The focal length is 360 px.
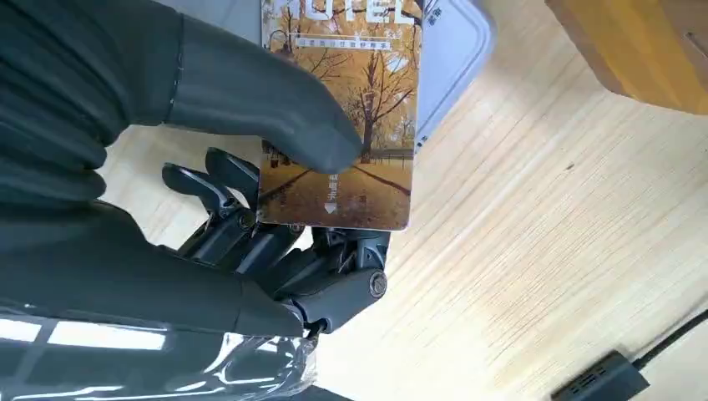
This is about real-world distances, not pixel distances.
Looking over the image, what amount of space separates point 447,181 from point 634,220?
141mm

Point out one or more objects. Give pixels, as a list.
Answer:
- card (346,99)

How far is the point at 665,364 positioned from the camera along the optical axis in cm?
31.6

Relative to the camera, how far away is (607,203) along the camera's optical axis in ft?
0.750

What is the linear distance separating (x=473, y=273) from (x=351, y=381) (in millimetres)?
119

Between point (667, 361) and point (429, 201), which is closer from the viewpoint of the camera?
point (429, 201)

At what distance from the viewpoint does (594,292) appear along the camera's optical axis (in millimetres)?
263

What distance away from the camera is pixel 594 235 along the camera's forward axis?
9.39 inches

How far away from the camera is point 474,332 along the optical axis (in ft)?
0.852

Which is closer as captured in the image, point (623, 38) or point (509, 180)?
point (623, 38)

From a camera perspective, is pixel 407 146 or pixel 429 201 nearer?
pixel 407 146

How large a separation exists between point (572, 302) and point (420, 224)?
14.4 centimetres

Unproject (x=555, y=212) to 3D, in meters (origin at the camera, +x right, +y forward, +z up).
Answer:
(0.126, 0.225, -0.006)

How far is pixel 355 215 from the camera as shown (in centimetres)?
12.5

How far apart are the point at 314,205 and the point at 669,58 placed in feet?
0.468

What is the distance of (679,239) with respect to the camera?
0.827 feet

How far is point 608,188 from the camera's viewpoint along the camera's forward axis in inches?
8.80

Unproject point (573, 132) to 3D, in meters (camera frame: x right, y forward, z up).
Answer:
(0.124, 0.202, 0.040)
